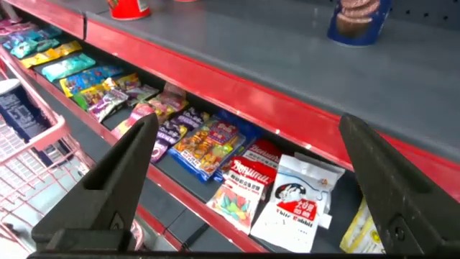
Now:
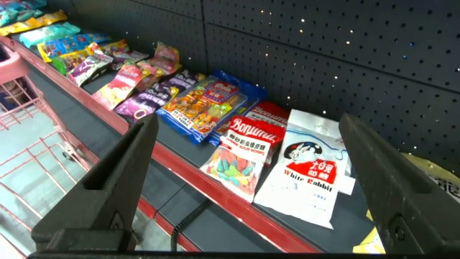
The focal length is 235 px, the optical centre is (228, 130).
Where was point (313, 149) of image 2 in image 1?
[298, 190]
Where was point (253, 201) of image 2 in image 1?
[249, 233]
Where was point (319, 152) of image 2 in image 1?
[303, 193]
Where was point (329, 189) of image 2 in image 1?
[310, 225]
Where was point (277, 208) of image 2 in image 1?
[269, 240]
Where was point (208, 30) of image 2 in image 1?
hidden
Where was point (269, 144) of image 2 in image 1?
[263, 185]
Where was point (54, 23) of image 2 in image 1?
[71, 54]
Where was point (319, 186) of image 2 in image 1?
[302, 223]
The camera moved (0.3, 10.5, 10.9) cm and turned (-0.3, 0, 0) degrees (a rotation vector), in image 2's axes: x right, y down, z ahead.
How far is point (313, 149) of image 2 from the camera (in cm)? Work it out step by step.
In image 1: (298, 190)
Lens distortion: small
With the camera's turn undone = (298, 190) rotated by (0.3, 0, 0) degrees = (298, 189)
Disparity in y = 189 − 149 = 40 px
Pixels from centre = 189 − 130 = 59 px
Depth = (focal length × move down − pixels from centre × move ahead) / disparity = (235 × 10.5 − 59 × 10.9) / 40 = (2467.5 − 643.1) / 40 = 1824.4 / 40 = 45.6 cm
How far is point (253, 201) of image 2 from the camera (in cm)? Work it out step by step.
In image 1: (249, 233)
Lens distortion: small
With the camera's turn undone = (249, 233) rotated by (0.3, 0, 0) degrees = (249, 232)
Disparity in y = 232 − 201 = 31 px
Pixels from centre = 232 − 130 = 102 px
Depth = (focal length × move down − pixels from centre × move ahead) / disparity = (235 × 10.5 − 102 × 10.9) / 31 = (2467.5 − 1111.8) / 31 = 1355.7 / 31 = 43.7 cm
